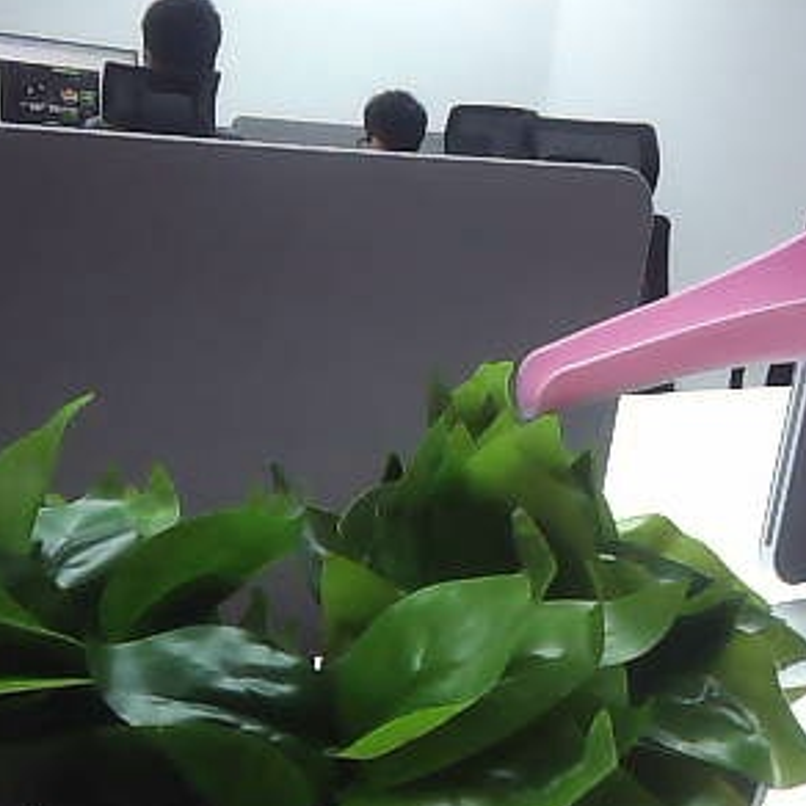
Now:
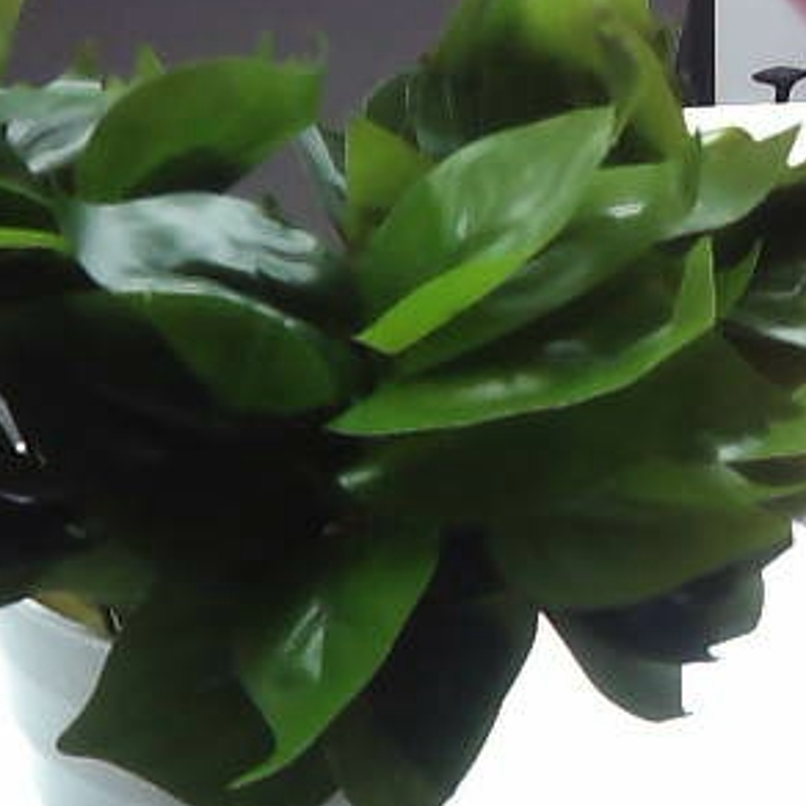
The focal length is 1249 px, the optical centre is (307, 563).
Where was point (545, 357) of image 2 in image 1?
[485, 780]
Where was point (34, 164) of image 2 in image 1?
[63, 581]
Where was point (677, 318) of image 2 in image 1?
[587, 763]
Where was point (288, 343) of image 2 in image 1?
[274, 762]
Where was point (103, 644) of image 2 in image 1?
out of view
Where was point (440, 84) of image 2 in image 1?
[401, 518]
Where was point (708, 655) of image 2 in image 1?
out of view
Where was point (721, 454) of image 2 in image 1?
out of view
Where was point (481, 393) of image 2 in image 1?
out of view
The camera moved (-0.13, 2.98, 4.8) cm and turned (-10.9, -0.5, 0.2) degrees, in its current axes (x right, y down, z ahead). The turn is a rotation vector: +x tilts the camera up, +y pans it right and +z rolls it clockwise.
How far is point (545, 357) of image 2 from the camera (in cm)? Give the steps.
Same point in image 1: (485, 780)
Lens distortion: small
With the camera's turn undone = (485, 780) rotated by (10.9, 0.5, -0.2) degrees = (494, 540)
Disparity in y = 540 - 357 = 183 px
Pixels from centre = 540 - 563 = -23 px
Depth = (focal length * move down - pixels from centre * move ahead) / disparity = (1249 * 2.98 - (-23) * 4.8) / 183 = (3722.02 - (-110.4)) / 183 = 3832.42 / 183 = 20.9 cm
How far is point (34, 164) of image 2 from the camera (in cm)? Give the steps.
Same point in image 1: (63, 581)
Lens distortion: small
With the camera's turn undone = (63, 581) rotated by (10.9, 0.5, -0.2) degrees = (70, 342)
Disparity in y = 342 - 164 = 178 px
Pixels from centre = 342 - 563 = -221 px
Depth = (focal length * move down - pixels from centre * move ahead) / disparity = (1249 * 2.98 - (-221) * 4.8) / 178 = (3722.02 - (-1060.8)) / 178 = 4782.82 / 178 = 26.9 cm
